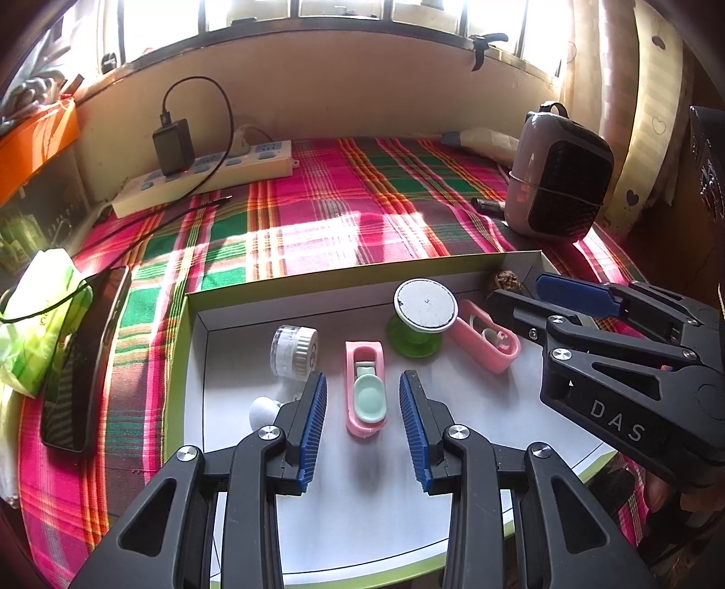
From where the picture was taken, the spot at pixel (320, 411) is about 10cm away.
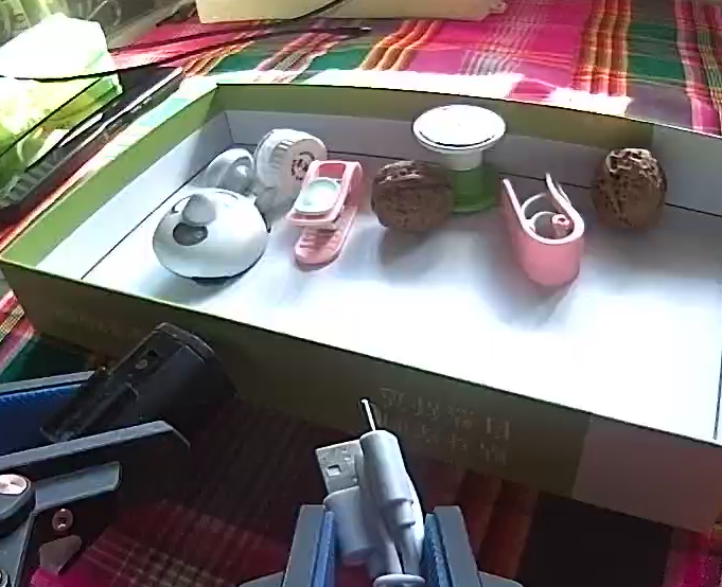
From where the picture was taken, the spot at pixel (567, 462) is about 14cm away.
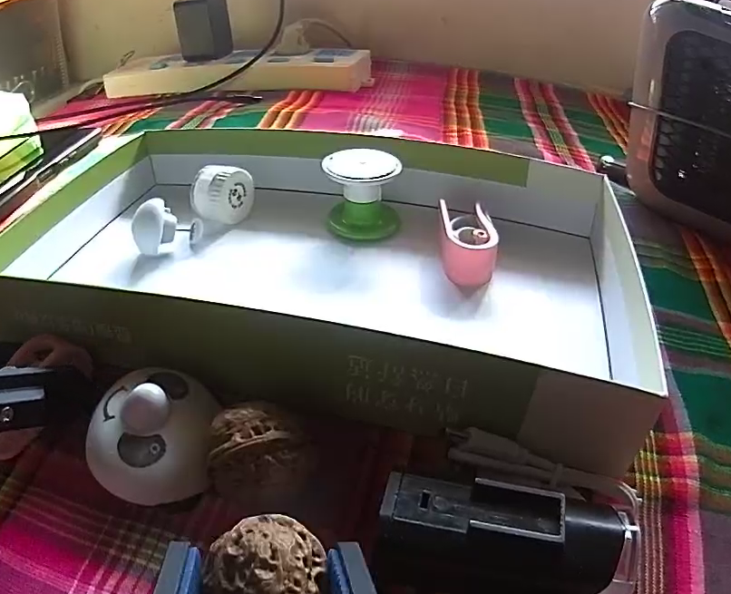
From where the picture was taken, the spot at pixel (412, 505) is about 12cm away.
